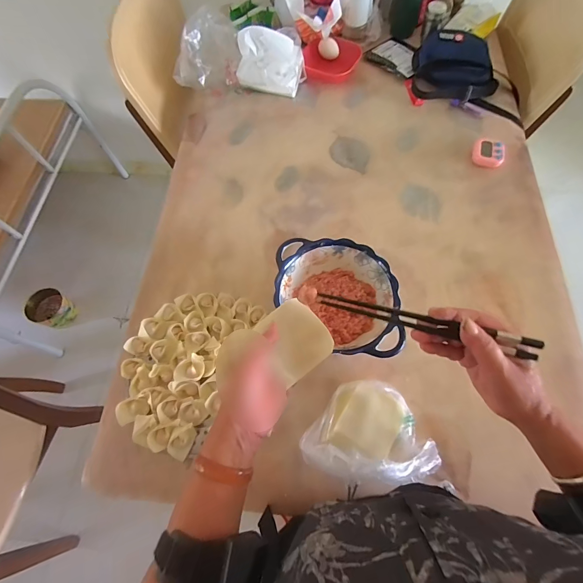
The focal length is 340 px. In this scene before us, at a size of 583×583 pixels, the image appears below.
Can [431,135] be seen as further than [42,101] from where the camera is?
No

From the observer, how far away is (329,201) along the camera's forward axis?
2.351 ft

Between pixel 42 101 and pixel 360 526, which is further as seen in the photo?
pixel 42 101

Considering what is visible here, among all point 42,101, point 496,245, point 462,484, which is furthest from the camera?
point 42,101

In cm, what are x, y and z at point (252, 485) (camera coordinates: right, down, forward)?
(-5.7, 28.8, 50.1)

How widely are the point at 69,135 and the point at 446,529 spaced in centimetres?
184.6

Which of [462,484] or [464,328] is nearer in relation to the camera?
[464,328]

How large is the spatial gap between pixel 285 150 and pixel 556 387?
0.696 meters

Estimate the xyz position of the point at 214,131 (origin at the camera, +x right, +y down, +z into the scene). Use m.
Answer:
(-0.185, -0.385, 0.811)

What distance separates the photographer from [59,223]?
1509mm

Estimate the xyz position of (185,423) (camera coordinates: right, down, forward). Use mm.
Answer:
(-162, 202, 515)

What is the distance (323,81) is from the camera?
859 millimetres

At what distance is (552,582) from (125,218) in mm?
1957

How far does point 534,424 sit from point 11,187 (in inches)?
63.55

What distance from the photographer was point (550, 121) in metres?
2.029

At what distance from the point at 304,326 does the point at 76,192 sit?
5.306 ft

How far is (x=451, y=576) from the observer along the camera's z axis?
20.6cm

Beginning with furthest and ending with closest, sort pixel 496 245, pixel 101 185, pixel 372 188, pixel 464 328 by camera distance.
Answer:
pixel 101 185, pixel 372 188, pixel 496 245, pixel 464 328

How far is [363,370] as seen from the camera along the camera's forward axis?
0.568 m

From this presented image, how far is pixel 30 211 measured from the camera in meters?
1.294

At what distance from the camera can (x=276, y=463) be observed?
1.671ft

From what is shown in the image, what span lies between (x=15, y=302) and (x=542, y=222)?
179.8 cm

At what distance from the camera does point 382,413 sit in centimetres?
51.9
